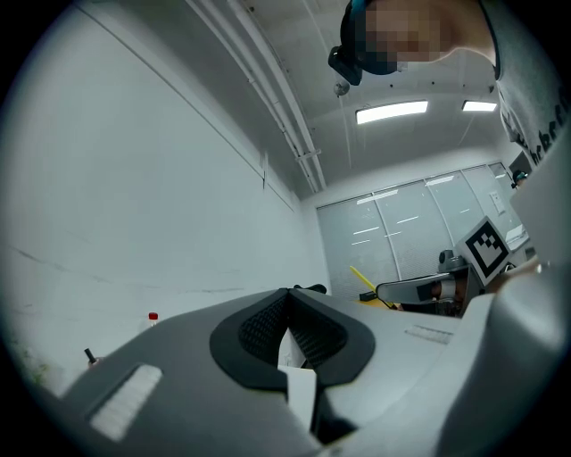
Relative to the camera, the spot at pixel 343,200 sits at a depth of 86.8 inches.
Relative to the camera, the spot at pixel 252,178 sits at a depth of 46.1 inches.
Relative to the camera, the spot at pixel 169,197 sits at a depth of 18.8 inches.
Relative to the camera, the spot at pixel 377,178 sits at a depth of 79.9 inches.
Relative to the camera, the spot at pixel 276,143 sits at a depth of 83.1 inches.
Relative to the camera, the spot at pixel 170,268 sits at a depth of 16.8 inches.
